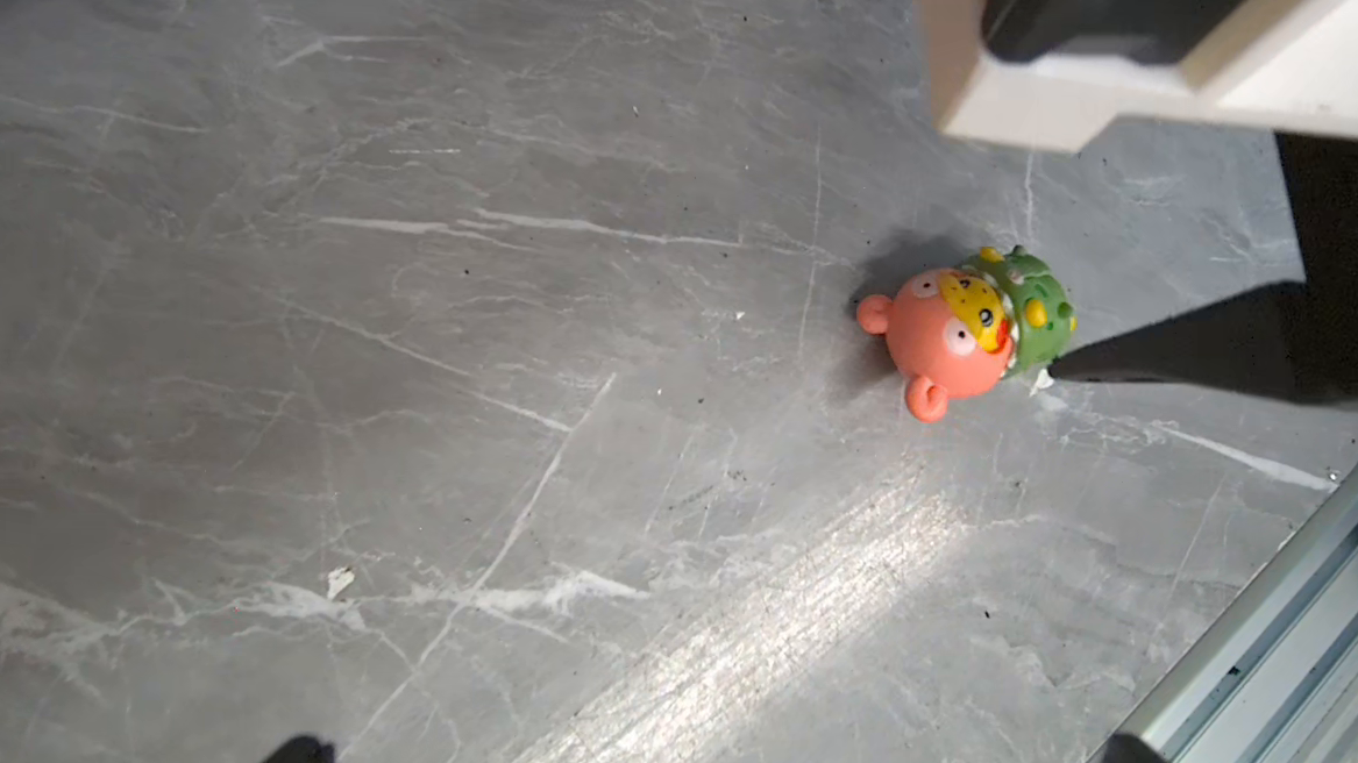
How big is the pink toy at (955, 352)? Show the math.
Actual size ~ 4.1 cm
Opposite edges: (912, 278), (980, 394)
Apparent size = sqrt((980 - 912)**2 + (394 - 278)**2) = 134 px
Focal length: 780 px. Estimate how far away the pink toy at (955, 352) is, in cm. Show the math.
Depth = focal length * actual size / apparent size = 780 * 4.1 / 134 = 23.9 cm
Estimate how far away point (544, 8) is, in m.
0.242
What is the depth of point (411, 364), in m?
0.220
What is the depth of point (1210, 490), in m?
0.328
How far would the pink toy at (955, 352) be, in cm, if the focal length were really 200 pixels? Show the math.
Depth = focal length * actual size / apparent size = 200 * 4.1 / 134 = 6.1 cm
